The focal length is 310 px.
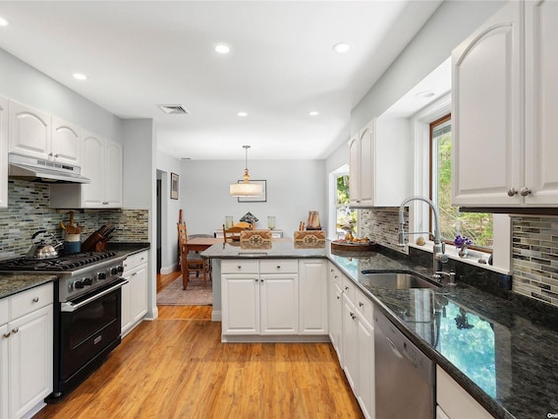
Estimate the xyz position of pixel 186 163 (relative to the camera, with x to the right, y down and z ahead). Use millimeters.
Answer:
(-2189, -1075, 7175)

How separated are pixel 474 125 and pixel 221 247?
9.69 ft

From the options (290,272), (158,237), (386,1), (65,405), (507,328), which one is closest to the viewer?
(507,328)

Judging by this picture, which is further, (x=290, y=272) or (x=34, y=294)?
(x=290, y=272)

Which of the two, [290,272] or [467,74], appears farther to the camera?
[290,272]

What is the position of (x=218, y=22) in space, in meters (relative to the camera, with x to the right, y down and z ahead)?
(-0.37, -1.13, 1.85)

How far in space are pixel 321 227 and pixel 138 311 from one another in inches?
179

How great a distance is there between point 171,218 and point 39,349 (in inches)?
181

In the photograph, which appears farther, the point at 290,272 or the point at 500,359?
the point at 290,272

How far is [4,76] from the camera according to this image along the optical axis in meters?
2.16

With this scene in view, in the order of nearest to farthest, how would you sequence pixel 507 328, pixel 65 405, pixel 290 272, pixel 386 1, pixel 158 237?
pixel 507 328, pixel 386 1, pixel 65 405, pixel 290 272, pixel 158 237

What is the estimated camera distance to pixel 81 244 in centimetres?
305

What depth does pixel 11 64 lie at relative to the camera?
221cm

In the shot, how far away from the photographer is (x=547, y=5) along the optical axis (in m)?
0.92

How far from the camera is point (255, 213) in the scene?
23.7 ft

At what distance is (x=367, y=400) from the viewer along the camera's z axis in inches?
70.7

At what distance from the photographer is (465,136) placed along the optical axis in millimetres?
1311

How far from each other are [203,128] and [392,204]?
2.83 meters

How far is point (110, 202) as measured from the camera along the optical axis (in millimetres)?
3425

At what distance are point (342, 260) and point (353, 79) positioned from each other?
1.57 metres

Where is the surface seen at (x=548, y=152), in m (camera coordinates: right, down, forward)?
(0.79, -0.17, 0.93)

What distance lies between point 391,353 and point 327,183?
18.8 ft

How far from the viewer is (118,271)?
9.28ft
